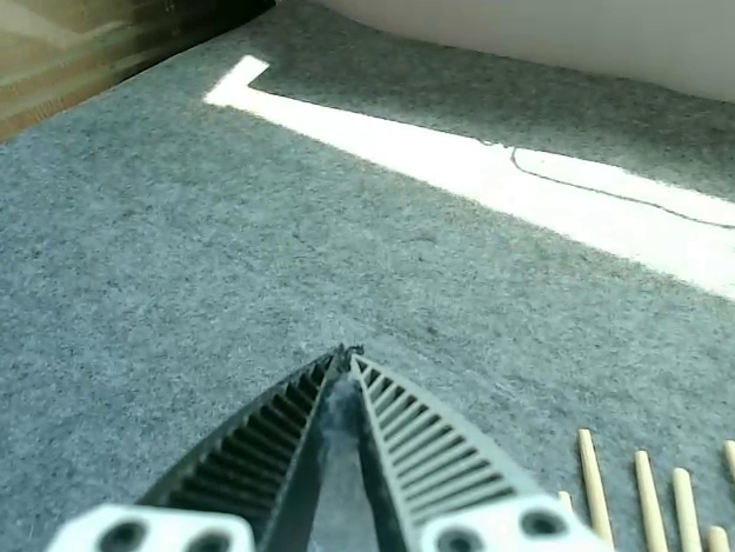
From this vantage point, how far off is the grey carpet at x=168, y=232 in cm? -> 31
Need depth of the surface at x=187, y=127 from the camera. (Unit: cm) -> 39
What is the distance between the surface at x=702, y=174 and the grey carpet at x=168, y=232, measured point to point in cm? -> 32
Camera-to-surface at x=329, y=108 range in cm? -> 40
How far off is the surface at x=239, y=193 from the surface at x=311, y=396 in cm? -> 23
